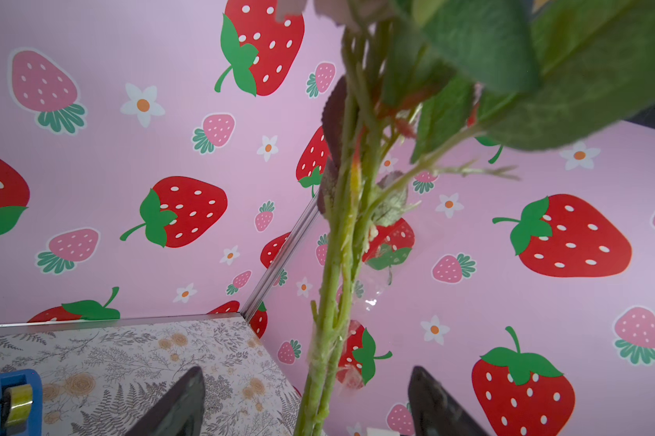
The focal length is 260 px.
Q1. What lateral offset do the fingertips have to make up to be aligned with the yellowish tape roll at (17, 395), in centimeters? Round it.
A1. Left 36 cm.

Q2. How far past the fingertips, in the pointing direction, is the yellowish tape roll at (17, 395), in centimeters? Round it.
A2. ~14 cm.

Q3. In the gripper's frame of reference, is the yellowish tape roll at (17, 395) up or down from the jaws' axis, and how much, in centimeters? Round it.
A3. Down 23 cm.

